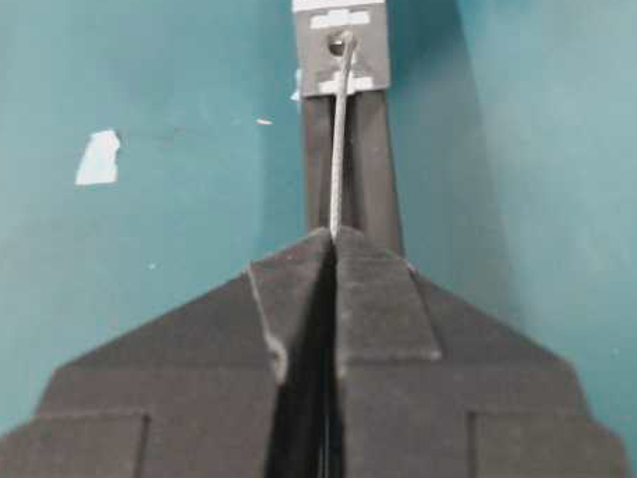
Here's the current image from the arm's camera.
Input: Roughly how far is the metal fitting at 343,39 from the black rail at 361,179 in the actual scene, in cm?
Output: 3.0
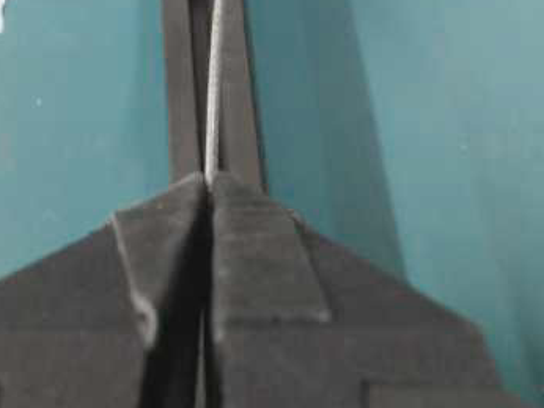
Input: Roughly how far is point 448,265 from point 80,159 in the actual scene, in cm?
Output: 9.8
